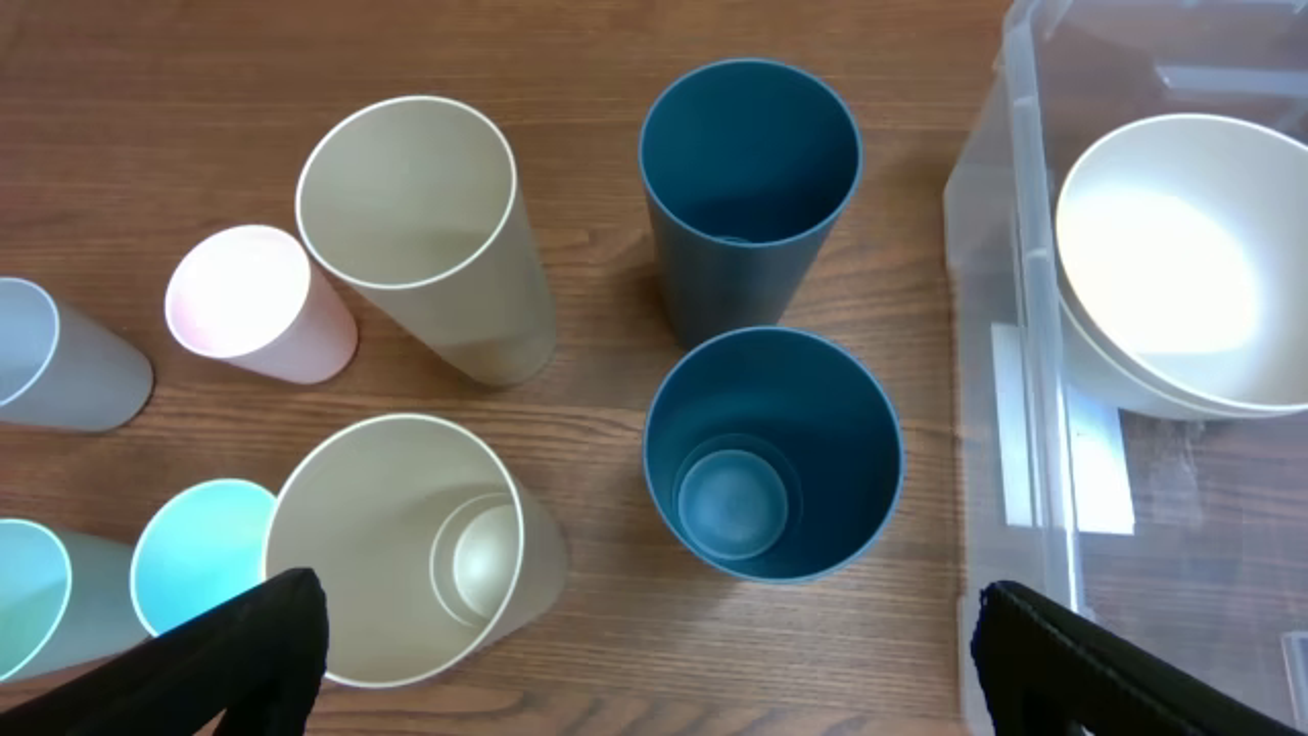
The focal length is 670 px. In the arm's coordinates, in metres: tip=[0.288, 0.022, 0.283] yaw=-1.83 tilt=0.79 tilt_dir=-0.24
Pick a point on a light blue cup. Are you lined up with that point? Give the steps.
Light blue cup: at (197, 561)
Where the gripper would land if lowered vertically: (664, 601)
Error right in the image ≈ -0.239 m
Error up in the image ≈ 0.016 m
Image right, in the arm's axes = (cos(yaw), sin(yaw)) = (cos(-1.83), sin(-1.83)) = (-0.256, -0.967)
Image up, in the arm's axes = (-sin(yaw), cos(yaw)) = (0.967, -0.256)
Move = error right * image right + error up * image up = -0.239 * (-0.256, -0.967) + 0.016 * (0.967, -0.256) = (0.077, 0.227) m
Target = tip + move = (0.288, 0.022) + (0.077, 0.227) = (0.365, 0.249) m
Length of the move = sqrt(0.077^2 + 0.227^2) = 0.240 m
Lined up (within 0.02 m)? 0.240 >= 0.02, so no
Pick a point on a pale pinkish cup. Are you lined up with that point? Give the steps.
Pale pinkish cup: at (256, 313)
Where the gripper would land if lowered vertically: (664, 601)
Error right in the image ≈ -0.227 m
Error up in the image ≈ 0.148 m
Image right, in the arm's axes = (cos(yaw), sin(yaw)) = (cos(-1.83), sin(-1.83)) = (-0.256, -0.967)
Image up, in the arm's axes = (-sin(yaw), cos(yaw)) = (0.967, -0.256)
Move = error right * image right + error up * image up = -0.227 * (-0.256, -0.967) + 0.148 * (0.967, -0.256) = (0.201, 0.182) m
Target = tip + move = (0.288, 0.022) + (0.201, 0.182) = (0.489, 0.204) m
Length of the move = sqrt(0.201^2 + 0.182^2) = 0.271 m
Lined up (within 0.02 m)? 0.271 >= 0.02, so no
